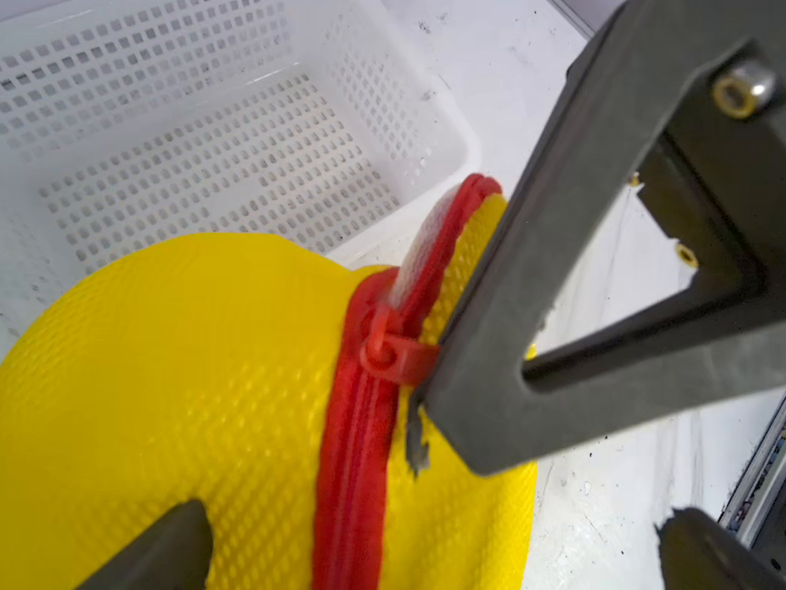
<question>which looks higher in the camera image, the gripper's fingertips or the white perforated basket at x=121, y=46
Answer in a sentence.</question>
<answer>In the camera image, the white perforated basket at x=121, y=46 appears higher than the gripper's fingertips.</answer>
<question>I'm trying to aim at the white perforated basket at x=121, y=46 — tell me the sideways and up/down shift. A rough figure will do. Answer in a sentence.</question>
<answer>Along its own axes, the gripper should go toward the white perforated basket by 26 centimeters to the left and 6 centimeters up.</answer>
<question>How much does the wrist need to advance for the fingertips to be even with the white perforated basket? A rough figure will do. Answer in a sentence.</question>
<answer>The along-axis distance from the fingertips to the white perforated basket works out to 35 centimeters.</answer>
